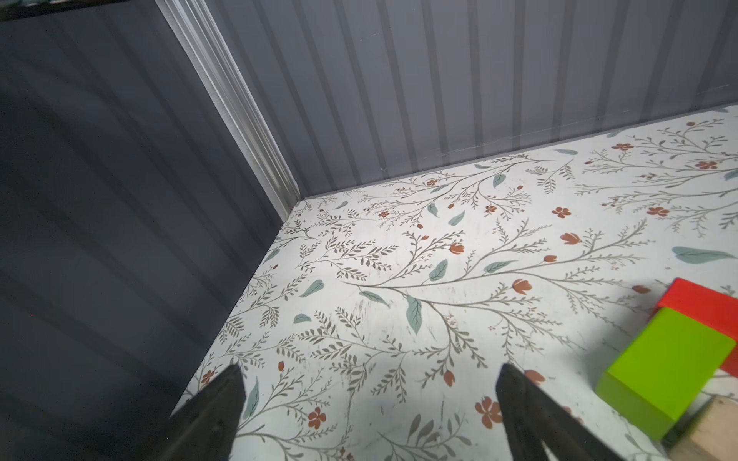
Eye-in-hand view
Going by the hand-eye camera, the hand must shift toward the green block down.
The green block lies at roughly 13 centimetres from the camera.
